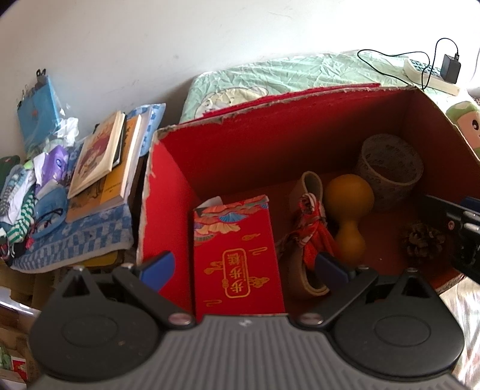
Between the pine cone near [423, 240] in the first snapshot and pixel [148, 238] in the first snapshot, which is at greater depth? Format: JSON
{"value": "pine cone near [423, 240] in the first snapshot"}
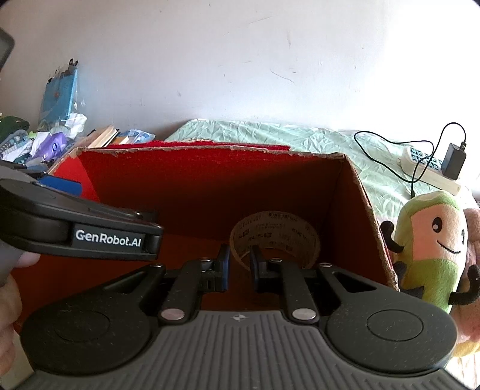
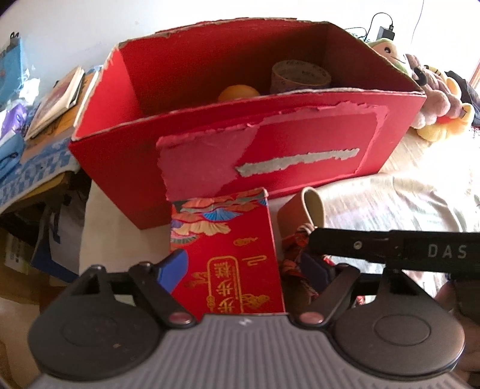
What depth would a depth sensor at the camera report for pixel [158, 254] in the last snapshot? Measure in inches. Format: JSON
{"value_in": 8.3}
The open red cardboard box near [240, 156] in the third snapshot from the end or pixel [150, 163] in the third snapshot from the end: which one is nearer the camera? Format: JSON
{"value": "pixel [150, 163] in the third snapshot from the end"}
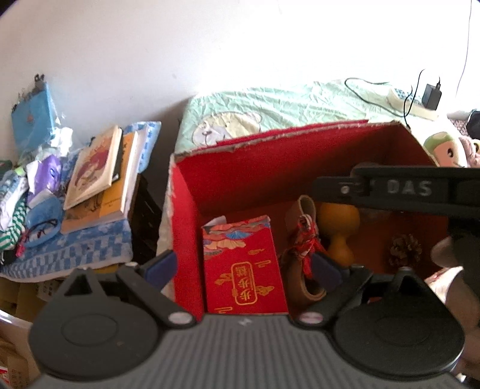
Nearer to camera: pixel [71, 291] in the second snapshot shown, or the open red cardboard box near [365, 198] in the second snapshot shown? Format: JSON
{"value": "open red cardboard box near [365, 198] in the second snapshot shown"}
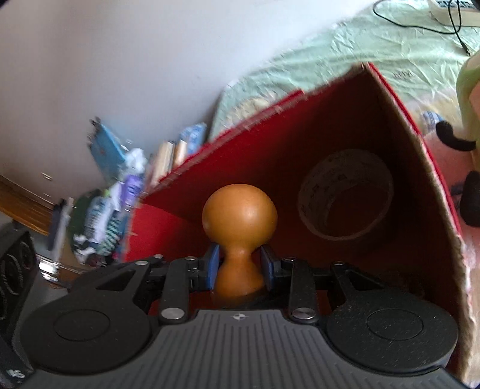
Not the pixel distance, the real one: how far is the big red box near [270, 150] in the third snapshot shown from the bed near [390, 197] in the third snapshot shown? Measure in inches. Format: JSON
{"value_in": 7.0}
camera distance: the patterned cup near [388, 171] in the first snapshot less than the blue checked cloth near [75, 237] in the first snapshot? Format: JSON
{"value": true}
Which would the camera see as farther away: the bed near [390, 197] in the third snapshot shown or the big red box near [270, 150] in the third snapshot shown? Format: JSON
{"value": "bed"}
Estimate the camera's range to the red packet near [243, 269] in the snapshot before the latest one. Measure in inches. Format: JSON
{"value_in": 9.2}
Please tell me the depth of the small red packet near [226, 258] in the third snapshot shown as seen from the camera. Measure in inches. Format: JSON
{"value_in": 6.2}
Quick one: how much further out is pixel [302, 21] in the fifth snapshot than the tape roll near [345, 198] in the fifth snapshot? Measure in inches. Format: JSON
{"value_in": 6.4}
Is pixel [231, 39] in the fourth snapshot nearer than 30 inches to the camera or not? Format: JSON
{"value": true}
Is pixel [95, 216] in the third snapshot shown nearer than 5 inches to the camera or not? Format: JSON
{"value": false}
